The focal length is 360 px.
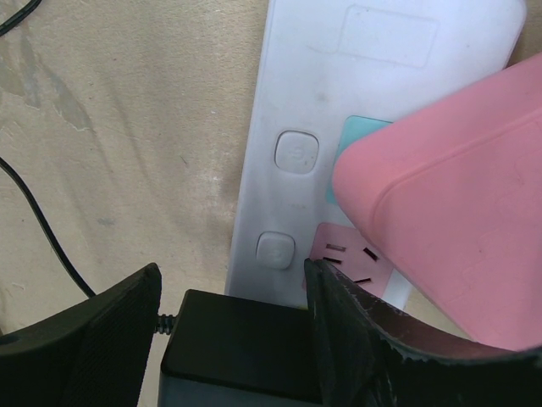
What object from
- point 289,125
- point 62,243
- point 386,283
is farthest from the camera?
point 62,243

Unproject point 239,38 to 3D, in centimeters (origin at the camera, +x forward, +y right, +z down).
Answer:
(15.3, -1.3, -6.9)

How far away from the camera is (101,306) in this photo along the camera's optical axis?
0.296 ft

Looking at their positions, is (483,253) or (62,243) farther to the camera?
(62,243)

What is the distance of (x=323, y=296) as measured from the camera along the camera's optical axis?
11.9cm

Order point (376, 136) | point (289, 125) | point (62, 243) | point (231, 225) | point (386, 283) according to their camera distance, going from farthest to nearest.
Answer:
point (62, 243)
point (231, 225)
point (386, 283)
point (289, 125)
point (376, 136)

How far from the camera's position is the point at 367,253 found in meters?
0.146

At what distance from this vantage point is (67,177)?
0.636 feet

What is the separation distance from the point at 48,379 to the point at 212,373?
0.197ft

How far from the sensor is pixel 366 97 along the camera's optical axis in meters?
0.121

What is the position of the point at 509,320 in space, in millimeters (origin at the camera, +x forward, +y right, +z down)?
(123, 80, 39)

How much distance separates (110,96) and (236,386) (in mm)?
140

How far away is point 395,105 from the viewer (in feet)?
0.397

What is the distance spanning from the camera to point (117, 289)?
10.5cm

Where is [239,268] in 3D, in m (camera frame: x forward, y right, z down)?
(0.147, -0.013, 0.026)

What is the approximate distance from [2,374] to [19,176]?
18.2 centimetres

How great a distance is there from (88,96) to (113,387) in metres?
0.137

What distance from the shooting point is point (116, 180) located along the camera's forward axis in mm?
189

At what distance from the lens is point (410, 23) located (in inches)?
4.49

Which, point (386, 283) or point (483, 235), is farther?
point (386, 283)

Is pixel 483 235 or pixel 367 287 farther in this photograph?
pixel 367 287

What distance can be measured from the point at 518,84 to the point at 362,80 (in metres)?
0.043

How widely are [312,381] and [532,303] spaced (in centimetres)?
7.6
